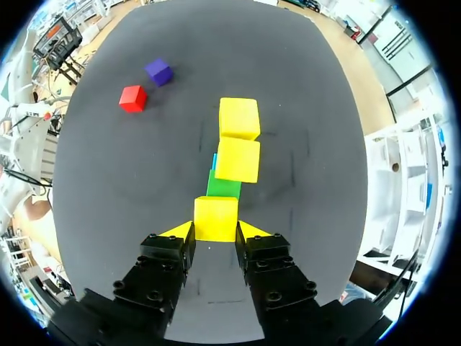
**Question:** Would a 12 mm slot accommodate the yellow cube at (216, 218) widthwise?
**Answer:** No

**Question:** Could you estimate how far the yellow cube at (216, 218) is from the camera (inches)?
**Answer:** 3.7 in

